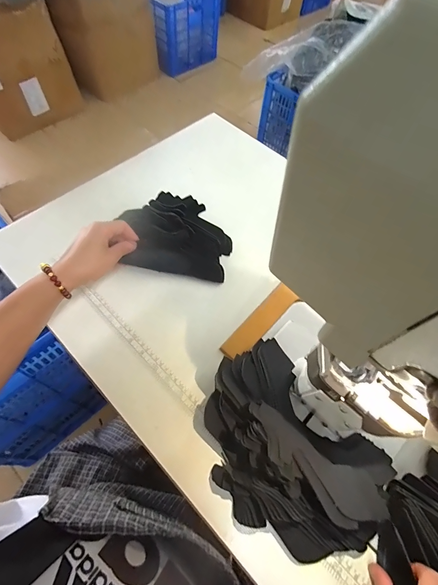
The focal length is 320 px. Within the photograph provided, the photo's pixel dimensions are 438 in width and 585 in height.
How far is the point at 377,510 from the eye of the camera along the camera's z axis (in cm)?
32.3

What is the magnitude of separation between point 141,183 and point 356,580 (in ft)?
2.35

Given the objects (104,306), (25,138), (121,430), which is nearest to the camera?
(104,306)

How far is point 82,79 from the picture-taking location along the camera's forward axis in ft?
6.30

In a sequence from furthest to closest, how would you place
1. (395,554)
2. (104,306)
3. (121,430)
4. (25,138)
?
(25,138) → (121,430) → (104,306) → (395,554)

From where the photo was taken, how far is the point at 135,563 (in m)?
0.25

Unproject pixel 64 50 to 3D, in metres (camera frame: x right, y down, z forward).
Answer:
(-0.880, -1.381, 1.762)

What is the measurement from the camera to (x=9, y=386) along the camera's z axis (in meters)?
0.67

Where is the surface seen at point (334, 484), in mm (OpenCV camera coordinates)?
(118, 197, 330)

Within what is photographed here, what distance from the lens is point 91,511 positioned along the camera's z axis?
0.856ft

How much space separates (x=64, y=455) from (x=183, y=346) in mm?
292

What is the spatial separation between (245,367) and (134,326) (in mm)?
180

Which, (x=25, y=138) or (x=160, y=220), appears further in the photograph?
(x=25, y=138)

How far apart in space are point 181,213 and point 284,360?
0.892ft

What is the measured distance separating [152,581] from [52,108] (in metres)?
2.38

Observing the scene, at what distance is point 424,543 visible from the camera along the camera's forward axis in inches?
13.36

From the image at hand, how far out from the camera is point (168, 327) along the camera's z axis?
0.47 m

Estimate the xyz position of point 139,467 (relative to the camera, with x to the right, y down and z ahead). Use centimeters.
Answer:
(-12.9, 28.3, 51.9)

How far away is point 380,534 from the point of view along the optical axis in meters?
0.36

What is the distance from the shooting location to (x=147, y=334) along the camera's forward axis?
1.521 feet

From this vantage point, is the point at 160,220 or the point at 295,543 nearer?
the point at 295,543

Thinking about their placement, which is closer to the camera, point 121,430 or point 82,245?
point 82,245
